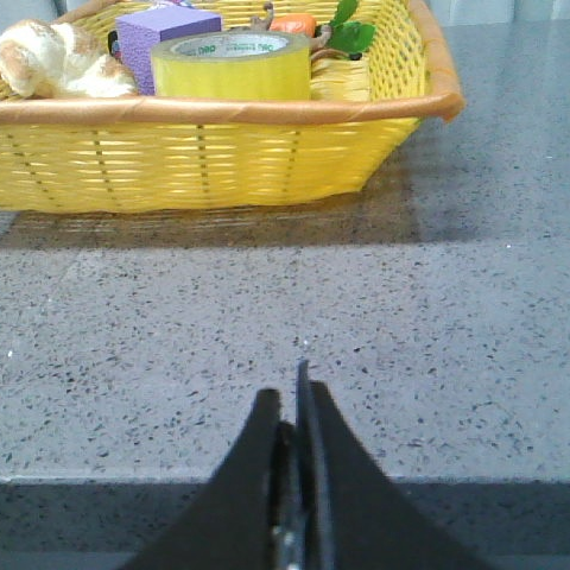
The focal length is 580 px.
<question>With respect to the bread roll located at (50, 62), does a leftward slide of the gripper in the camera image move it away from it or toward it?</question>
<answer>Toward it.</answer>
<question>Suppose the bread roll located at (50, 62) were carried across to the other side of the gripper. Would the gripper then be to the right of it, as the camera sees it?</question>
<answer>No.</answer>
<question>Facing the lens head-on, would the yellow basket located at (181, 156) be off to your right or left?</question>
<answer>Right.</answer>
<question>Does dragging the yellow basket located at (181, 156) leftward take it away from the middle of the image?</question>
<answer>Yes.</answer>
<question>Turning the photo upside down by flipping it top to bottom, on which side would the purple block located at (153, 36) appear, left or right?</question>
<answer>Left.</answer>
